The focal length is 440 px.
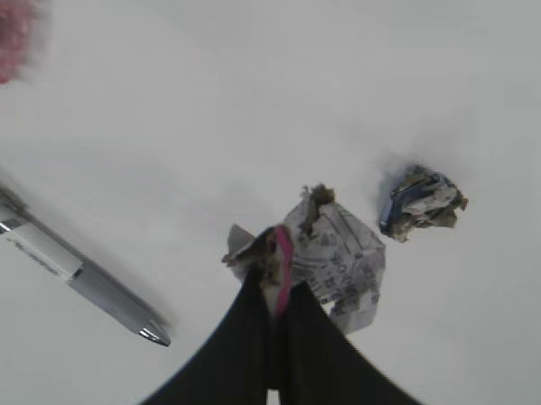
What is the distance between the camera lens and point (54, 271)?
7.82 inches

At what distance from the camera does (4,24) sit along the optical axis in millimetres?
162

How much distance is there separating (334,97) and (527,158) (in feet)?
0.307

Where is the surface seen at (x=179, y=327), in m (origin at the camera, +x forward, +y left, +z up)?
(0.223, 0.045, -0.062)

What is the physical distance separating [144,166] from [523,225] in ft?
0.588

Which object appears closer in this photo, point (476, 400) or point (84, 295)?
point (84, 295)

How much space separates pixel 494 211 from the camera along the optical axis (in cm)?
21.0

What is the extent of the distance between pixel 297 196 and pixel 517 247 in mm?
111

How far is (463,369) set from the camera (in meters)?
0.240

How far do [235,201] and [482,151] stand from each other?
4.50 inches

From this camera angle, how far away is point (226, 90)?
185mm

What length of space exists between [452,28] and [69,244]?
19.1 cm

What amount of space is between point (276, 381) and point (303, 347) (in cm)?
2.8

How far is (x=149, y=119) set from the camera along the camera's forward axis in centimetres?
18.8

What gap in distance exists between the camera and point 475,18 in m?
0.180

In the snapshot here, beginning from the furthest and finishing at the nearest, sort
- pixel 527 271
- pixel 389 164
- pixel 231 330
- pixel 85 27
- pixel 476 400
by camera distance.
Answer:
pixel 476 400, pixel 527 271, pixel 389 164, pixel 85 27, pixel 231 330

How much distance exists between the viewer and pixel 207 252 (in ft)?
0.689

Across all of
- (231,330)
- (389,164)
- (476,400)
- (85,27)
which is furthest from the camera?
(476,400)

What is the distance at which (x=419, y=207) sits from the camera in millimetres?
184

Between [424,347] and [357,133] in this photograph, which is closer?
[357,133]

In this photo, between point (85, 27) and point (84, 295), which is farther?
point (84, 295)

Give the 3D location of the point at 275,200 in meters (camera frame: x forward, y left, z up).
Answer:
(0.203, -0.003, 0.001)

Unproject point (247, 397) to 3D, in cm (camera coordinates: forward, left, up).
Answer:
(6.6, 0.3, -2.9)
